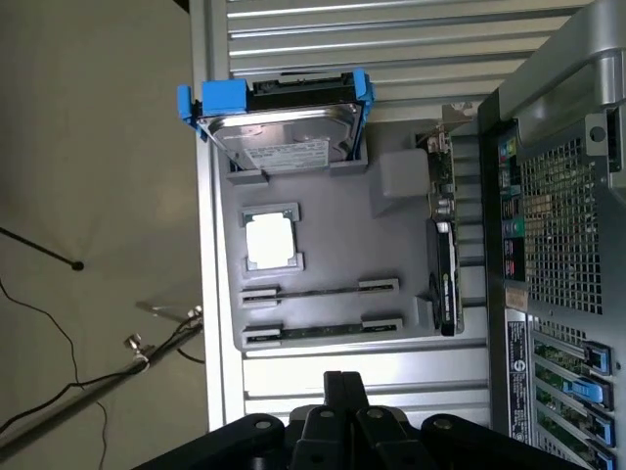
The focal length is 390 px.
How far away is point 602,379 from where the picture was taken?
0.744 ft

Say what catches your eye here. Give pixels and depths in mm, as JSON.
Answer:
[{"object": "ram", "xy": [321, 330], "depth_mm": 357}, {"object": "grey tray", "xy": [334, 223], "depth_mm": 369}]

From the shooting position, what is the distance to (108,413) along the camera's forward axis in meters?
1.23

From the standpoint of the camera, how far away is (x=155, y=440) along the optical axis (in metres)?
1.21

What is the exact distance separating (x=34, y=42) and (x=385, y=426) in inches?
66.82

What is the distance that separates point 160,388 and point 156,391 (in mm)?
16

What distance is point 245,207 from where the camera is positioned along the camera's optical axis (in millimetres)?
363

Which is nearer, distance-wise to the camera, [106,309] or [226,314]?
[226,314]

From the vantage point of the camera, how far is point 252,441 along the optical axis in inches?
3.73

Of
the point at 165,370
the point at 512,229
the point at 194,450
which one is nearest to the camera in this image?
the point at 194,450

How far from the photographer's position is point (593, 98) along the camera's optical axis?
8.70 inches

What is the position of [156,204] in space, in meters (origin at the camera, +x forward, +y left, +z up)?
(1.248, 0.505, 0.115)

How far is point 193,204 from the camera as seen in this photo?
4.068 ft

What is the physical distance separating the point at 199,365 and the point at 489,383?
103.7 centimetres

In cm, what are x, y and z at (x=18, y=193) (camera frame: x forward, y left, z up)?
(127.7, 98.7, 15.5)

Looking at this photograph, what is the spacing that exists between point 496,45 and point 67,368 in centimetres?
143.6

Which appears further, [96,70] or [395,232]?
[96,70]

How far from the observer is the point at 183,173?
4.091 feet
